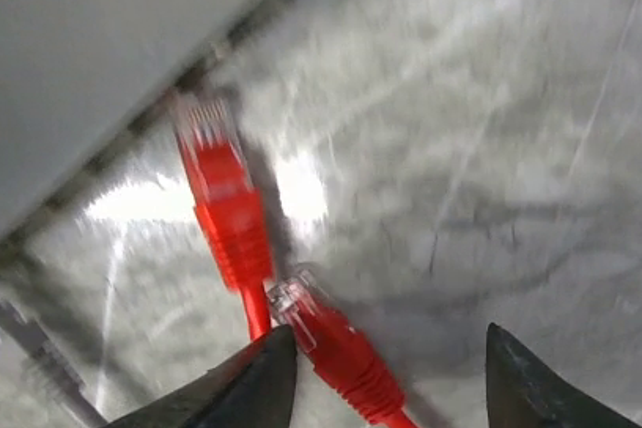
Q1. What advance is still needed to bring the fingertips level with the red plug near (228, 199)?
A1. Approx. 0.018 meters

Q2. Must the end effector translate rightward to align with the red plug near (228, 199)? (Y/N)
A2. N

